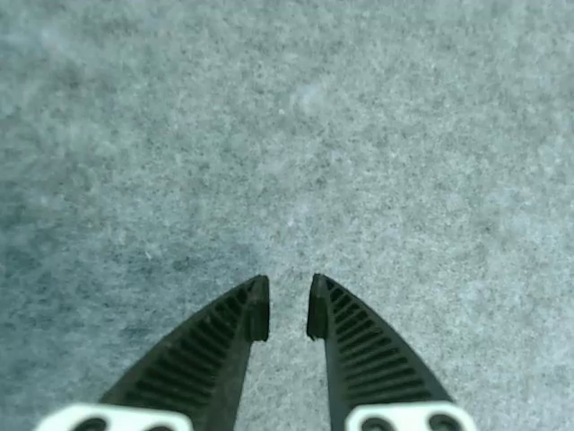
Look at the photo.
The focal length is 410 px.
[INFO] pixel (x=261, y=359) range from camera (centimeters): 15.2
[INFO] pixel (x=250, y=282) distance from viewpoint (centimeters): 12.5
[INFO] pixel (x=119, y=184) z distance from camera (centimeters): 14.7
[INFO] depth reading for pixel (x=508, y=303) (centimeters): 18.6
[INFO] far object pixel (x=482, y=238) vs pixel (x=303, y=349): pixel (x=482, y=238)
